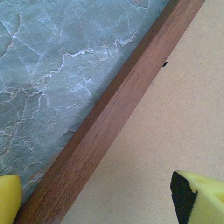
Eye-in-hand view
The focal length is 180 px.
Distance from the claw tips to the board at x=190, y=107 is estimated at 9.2 centimetres.
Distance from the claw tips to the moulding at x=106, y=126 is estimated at 2.8 centimetres.
